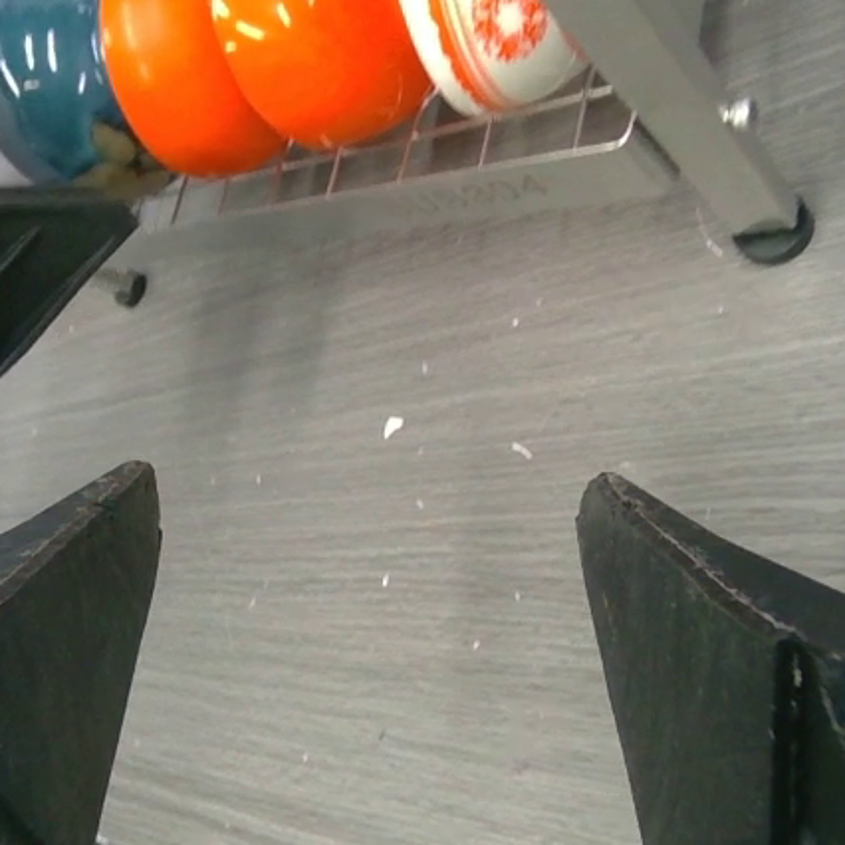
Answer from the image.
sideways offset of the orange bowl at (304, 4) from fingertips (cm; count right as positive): -2.2
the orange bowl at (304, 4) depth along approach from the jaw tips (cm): 18.2
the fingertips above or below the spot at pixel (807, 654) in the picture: above
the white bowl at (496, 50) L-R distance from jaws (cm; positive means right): +3.4
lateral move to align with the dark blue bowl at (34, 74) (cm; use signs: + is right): -14.2
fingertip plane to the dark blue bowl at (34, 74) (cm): 24.6
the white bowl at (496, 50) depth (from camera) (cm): 23.7
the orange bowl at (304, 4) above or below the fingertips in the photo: above
